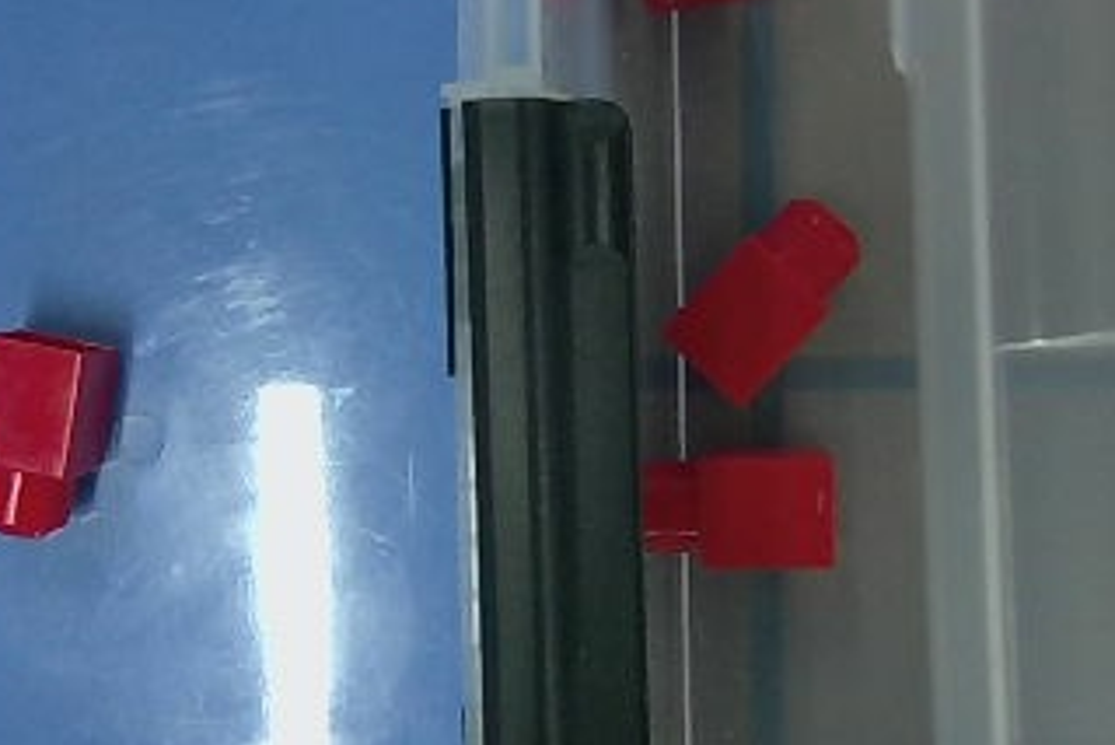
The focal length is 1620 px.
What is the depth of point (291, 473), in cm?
49.0
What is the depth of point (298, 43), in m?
0.484
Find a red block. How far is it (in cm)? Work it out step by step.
Position in the image: (43, 393)
Edge pixels: (22, 536), (52, 336)
Apparent size = sqrt((52 - 22)^2 + (536 - 336)^2) = 202 px
Physical size: about 5.9 cm
Distance = focal length * physical size / apparent size = 1620 * 5.9 / 202 = 47.3 cm
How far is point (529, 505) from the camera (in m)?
0.306
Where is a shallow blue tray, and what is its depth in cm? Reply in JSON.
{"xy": [57, 43], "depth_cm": 48.6}
